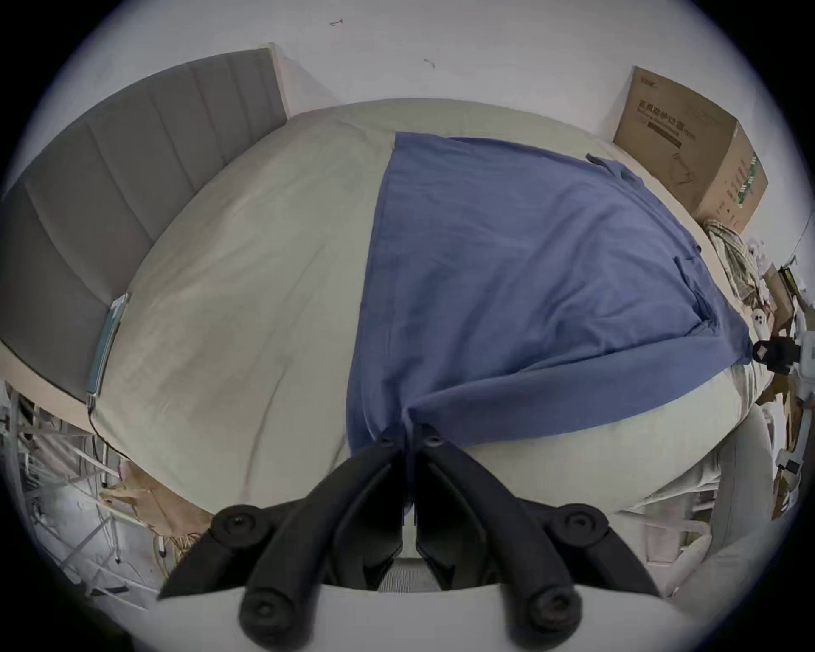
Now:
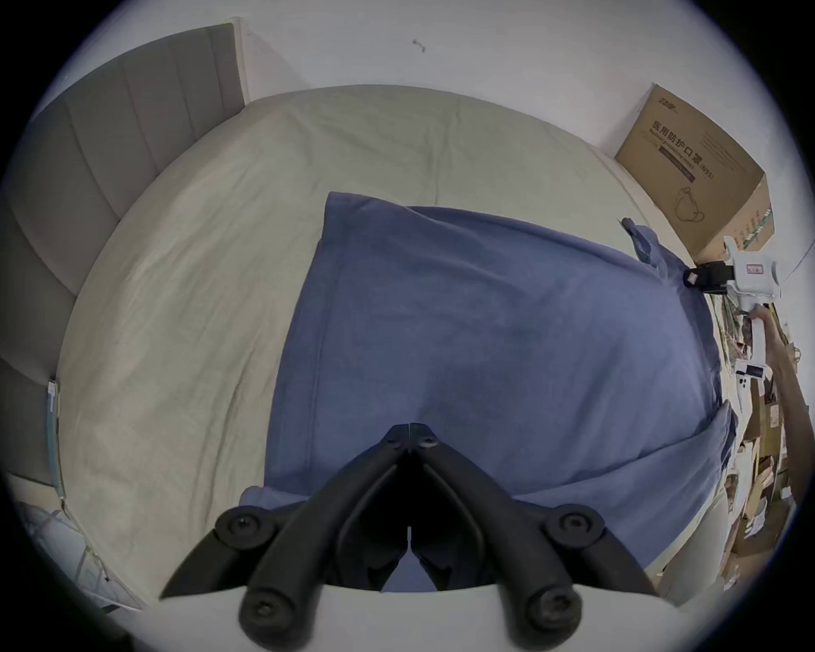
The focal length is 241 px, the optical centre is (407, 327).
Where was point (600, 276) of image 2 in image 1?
[582, 193]
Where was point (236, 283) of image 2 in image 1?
[338, 192]
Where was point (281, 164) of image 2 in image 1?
[347, 144]
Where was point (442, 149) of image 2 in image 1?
[459, 133]
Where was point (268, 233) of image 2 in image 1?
[354, 172]
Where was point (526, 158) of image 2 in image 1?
[523, 137]
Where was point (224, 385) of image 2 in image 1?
[336, 231]
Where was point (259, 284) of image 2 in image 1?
[356, 190]
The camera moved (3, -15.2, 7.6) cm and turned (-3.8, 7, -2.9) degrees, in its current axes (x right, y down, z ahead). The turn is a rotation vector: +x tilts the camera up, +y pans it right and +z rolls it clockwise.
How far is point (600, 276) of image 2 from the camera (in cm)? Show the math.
Match in image 1: (582, 193)
Lens distortion: too large to triangulate
Depth ≈ 20.6 cm
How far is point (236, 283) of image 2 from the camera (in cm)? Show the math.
Match in image 1: (338, 192)
Lens distortion: too large to triangulate
Depth ≈ 15.9 cm
